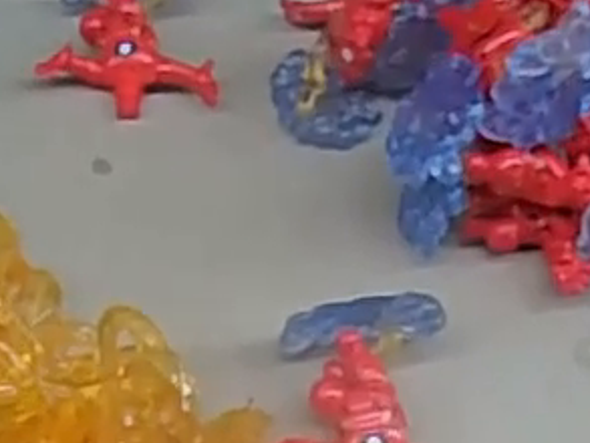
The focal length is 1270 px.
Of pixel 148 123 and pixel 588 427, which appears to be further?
pixel 148 123

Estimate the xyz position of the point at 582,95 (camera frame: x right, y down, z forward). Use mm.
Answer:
(69, -30, 315)

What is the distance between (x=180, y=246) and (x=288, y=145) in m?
0.046

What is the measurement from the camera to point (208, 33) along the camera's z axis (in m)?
0.386

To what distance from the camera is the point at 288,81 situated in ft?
1.208

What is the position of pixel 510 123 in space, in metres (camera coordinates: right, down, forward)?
(0.051, -0.023, 0.310)

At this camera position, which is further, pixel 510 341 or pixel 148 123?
pixel 148 123

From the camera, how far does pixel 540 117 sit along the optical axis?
1.021ft

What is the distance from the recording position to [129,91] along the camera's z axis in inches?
14.04

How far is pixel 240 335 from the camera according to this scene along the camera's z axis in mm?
321

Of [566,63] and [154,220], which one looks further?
[154,220]

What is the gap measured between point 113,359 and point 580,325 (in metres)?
0.125

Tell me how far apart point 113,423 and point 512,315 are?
0.373 feet

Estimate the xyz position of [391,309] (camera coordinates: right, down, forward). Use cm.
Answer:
(2.2, 2.0, 29.7)

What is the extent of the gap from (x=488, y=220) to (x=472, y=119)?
0.039 m

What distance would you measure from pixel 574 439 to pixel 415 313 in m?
0.052

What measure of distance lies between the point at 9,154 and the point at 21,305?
6.5 centimetres

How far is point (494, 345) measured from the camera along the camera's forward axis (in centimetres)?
32.3

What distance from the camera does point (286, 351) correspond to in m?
0.311

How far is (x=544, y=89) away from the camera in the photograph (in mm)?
307

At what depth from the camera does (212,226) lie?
1.127 ft
